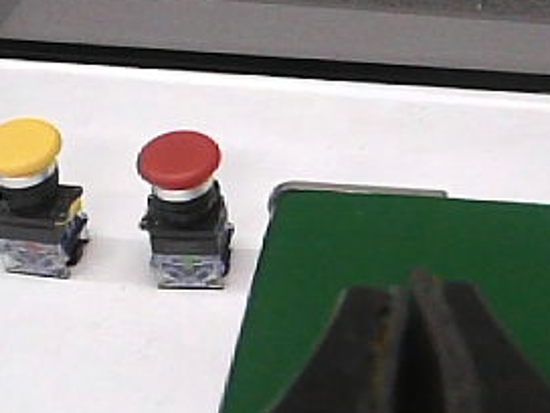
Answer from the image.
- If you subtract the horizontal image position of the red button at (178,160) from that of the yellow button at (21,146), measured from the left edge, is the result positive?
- No.
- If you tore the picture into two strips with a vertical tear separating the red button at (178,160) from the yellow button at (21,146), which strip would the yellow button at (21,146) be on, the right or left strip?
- Left.
